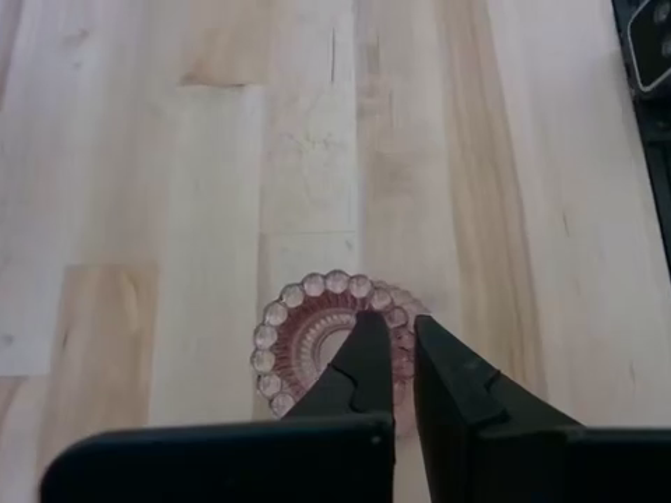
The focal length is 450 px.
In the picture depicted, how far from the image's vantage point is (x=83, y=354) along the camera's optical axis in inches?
8.98

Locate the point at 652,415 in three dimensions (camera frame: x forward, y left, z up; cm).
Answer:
(21.7, -16.2, -8.4)

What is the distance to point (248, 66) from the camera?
27.2 cm

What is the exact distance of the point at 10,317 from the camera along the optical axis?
233 millimetres

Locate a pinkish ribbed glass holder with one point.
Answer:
(315,351)

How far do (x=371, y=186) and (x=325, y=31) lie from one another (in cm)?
10.6

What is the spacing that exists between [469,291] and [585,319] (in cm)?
6.4

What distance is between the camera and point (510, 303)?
234 mm

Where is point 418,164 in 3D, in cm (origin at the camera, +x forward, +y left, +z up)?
(25.5, -4.8, 5.0)

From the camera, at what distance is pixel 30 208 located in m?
0.248

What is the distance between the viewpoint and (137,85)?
0.879ft

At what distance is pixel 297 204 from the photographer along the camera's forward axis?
0.816 ft

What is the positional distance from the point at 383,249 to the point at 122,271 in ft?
0.444

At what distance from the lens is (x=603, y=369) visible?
0.224 m

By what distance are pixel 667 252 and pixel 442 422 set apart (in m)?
0.235
